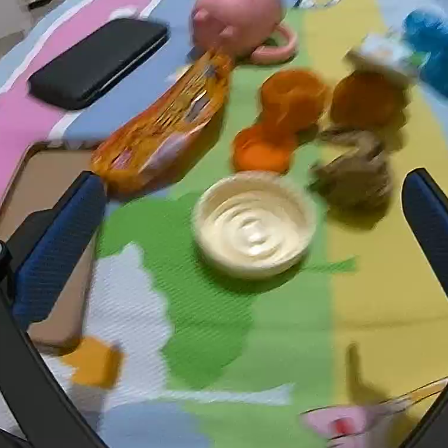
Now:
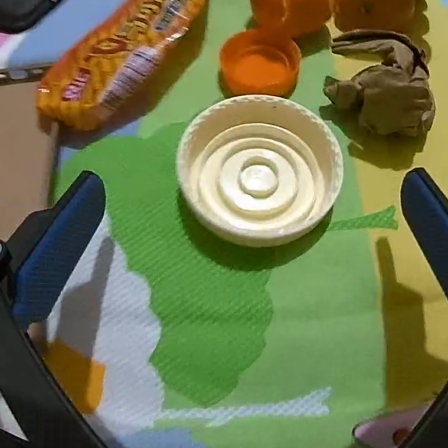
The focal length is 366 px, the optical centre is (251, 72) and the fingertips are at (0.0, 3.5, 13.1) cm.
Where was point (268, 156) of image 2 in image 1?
[261, 217]
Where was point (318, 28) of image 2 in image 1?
[309, 125]
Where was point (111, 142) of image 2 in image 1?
[147, 201]
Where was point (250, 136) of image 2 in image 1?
[249, 202]
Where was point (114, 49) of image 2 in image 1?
[153, 133]
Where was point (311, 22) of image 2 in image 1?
[304, 121]
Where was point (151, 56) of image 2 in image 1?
[180, 140]
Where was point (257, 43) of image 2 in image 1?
[260, 136]
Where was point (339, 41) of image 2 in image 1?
[324, 134]
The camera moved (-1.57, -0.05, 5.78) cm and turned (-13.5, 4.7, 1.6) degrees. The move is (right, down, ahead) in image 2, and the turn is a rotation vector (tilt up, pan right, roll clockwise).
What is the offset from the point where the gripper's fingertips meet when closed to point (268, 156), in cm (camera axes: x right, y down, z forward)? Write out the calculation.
Same point in image 1: (261, 217)
Lens distortion: small
Corrected for the turn = (261, 217) rotated by (13.5, -4.7, -1.6) degrees = (234, 124)
Shift in x = 234 - 268 = -34 px
Pixels from centre = 234 - 251 = -17 px
Depth = (focal length * move right - pixels from centre * move ahead) / shift = (366 * (-1.57) - (-17) * 5.78) / (-34) = (-574.62 - (-98.26)) / (-34) = -476.36 / (-34) = 14.0 cm
Right of the camera = (x - centre x) * depth / focal length = (268 - 251) * 14.0 / 366 = 0.7 cm
Down from the camera = (y - centre y) * depth / focal length = (156 - 72) * 14.0 / 366 = 3.2 cm
From the fingertips = (right, down, depth) - fingertips = (0.7, 3.2, 14.0) - (0.0, 3.5, 13.1) = (0.7, -0.3, 0.9) cm
Would closing now pinch that exact spot? maybe
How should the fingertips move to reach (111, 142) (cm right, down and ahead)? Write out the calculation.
Same point in image 1: (147, 201)
Lens distortion: too large to triangulate
Depth ≈ 15.4 cm
Right of the camera ≈ -6.3 cm
Down from the camera ≈ 3.2 cm
From the fingertips = (right, down, depth) - fingertips = (-6.3, 3.2, 15.4) - (0.0, 3.5, 13.1) = (-6.3, -0.3, 2.3) cm
Would closing now pinch that exact spot? no
